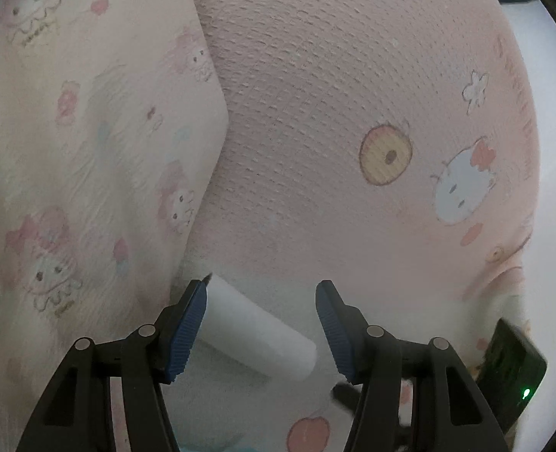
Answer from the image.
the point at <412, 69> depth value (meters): 0.148
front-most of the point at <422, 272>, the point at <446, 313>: point at <422, 272>
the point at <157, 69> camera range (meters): 0.085
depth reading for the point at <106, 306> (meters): 0.081
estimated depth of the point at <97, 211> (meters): 0.075
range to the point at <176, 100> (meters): 0.103
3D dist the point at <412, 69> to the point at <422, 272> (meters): 0.336
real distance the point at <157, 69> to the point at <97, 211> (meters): 0.073
